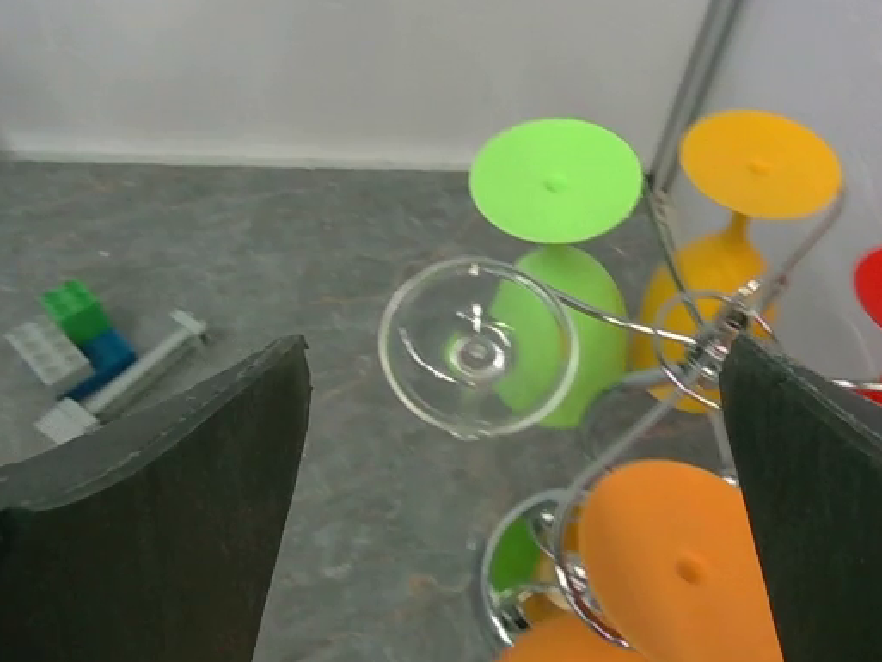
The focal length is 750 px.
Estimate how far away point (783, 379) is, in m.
0.12
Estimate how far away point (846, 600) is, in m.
0.09
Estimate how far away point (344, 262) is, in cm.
71.5
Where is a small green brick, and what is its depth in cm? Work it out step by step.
Location: (73, 308)
Edge pixels: (57, 289), (96, 335)
Span in pixels = sqrt((96 - 57)^2 + (335 - 289)^2) = 60 px
Physical span: about 4.6 cm
Depth = focal length * physical span / span in pixels = 750 * 4.6 / 60 = 57.5 cm
